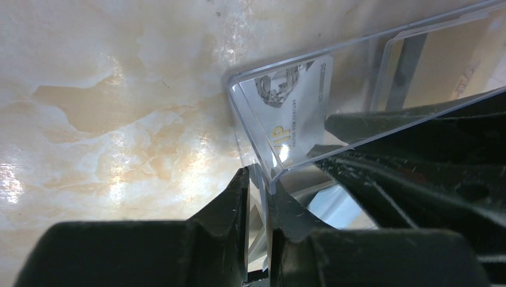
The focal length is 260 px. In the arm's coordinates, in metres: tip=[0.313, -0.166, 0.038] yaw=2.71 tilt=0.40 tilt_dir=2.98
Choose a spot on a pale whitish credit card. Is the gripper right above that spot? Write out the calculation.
Pale whitish credit card: pixel (287, 92)
Spot straight below the gripper: (243, 150)
Offset right in the image ≈ 0.026 m
Offset up in the image ≈ 0.039 m
Image right, in the arm's axes = (cos(yaw), sin(yaw)) = (cos(2.71), sin(2.71)) = (-0.908, 0.418)
Image up, in the arm's axes = (-sin(yaw), cos(yaw)) = (-0.418, -0.908)
Move = offset right × image right + offset up × image up = 0.026 × (-0.908, 0.418) + 0.039 × (-0.418, -0.908) = (-0.040, -0.025) m
Target = tip + move = (0.313, -0.166) + (-0.040, -0.025) = (0.273, -0.191) m
Length of the move = √((-0.040)² + (-0.025)²) = 0.047 m
Lined up (within 0.02 m)? 0.047 ≥ 0.02, so no
